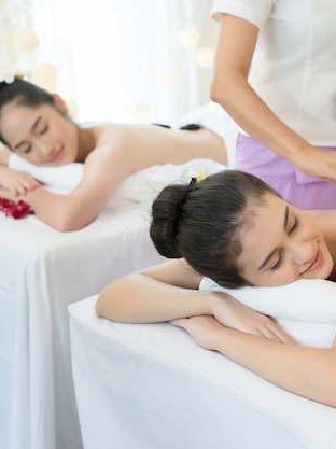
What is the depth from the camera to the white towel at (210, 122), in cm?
273.0
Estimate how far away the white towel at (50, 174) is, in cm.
232.4
